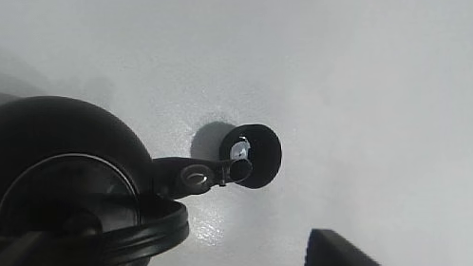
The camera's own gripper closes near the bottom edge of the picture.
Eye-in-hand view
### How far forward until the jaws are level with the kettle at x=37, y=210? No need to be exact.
4 inches

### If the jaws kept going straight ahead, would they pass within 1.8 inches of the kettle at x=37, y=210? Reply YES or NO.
NO

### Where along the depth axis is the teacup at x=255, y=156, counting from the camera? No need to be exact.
14 inches

